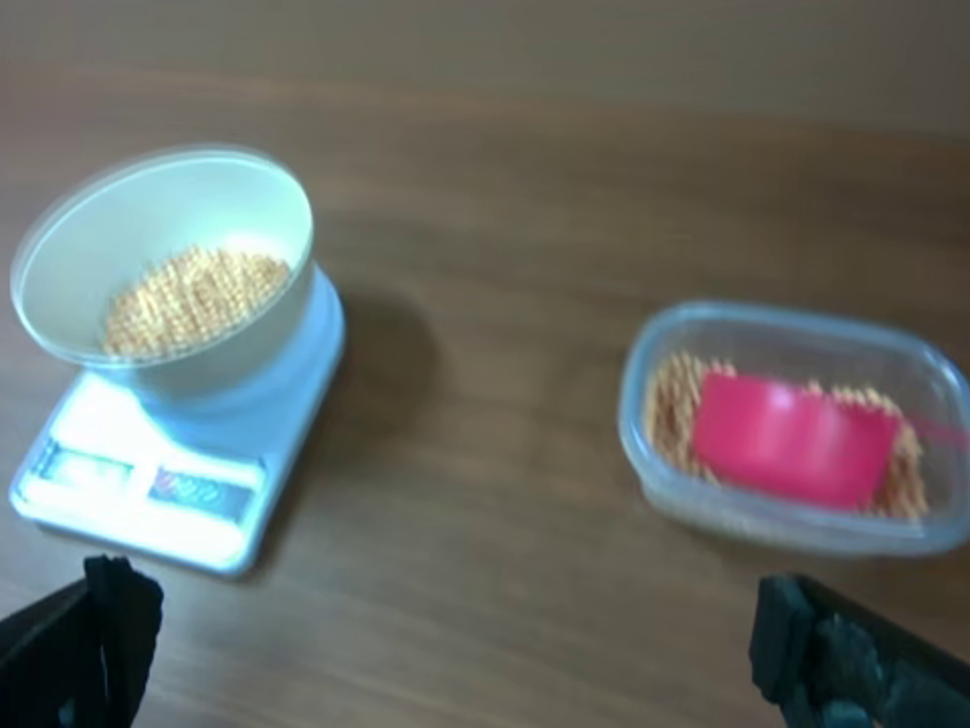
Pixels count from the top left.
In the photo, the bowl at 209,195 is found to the left of the gripper.
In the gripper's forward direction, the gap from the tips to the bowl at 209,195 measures fourteen inches.
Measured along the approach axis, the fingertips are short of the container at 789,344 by ten inches.
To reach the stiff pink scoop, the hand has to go right.
